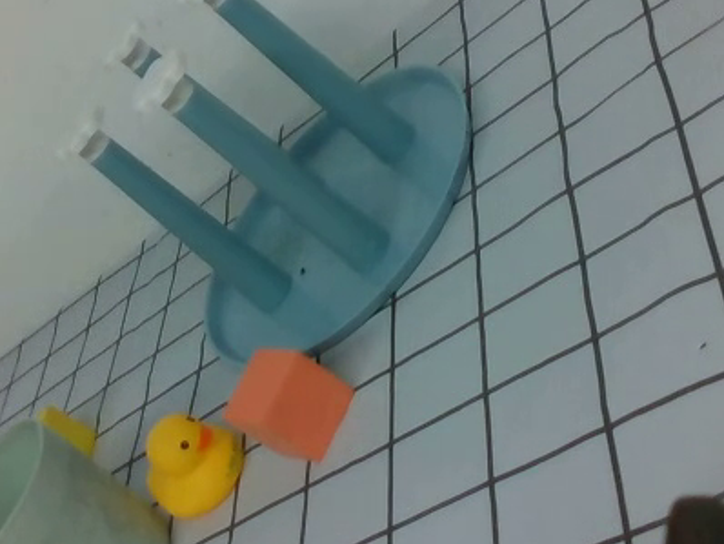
distance the surface at (397, 433) and the stand near (335, 231)
In centimetres, please. Return JSON. -> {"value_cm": 9.8}
Say which is nearer to the lens: the stand near (335, 231) or the surface at (120, 6). Return JSON. -> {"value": "stand near (335, 231)"}
Is the surface at (397, 433) further back in the scene than the surface at (133, 230)? Return JSON. -> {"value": false}
nearer the camera? the surface at (370, 171) or the surface at (512, 415)
Return JSON. -> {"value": "surface at (512, 415)"}
Where along the depth axis is the surface at (684, 384), counting from the camera (centimetres)? Return JSON. -> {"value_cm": 32.5}
How far back from the lens is the surface at (386, 60) (centimetres)? Return JSON. -> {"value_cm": 56.4}
